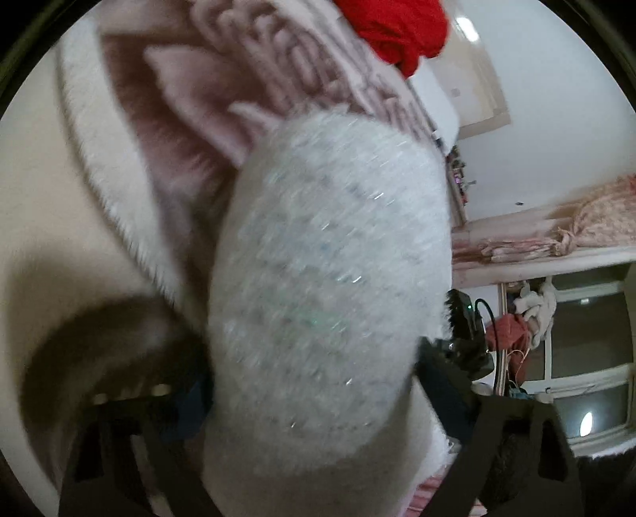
Range to the spot at (330, 74) in centimetres?
27.8

Which object lies further away from the lens, the spot at (326, 330) or the spot at (172, 208)?
spot at (172, 208)

Given the spot at (368, 350) and the spot at (499, 222), return the one farther from the camera.
spot at (499, 222)

For this image, determine the depth of the spot at (305, 480). Measure in centimetres.
7.1

Estimate the true distance between the spot at (305, 480) and the spot at (326, 330). Measure in centimetres.
6.4

If I'm looking through this camera, how far away is the spot at (478, 259) in centimetres?
123.5

Give me the direct distance from the spot at (478, 259) to the spot at (172, 208). Measure in centimetres.
154.5

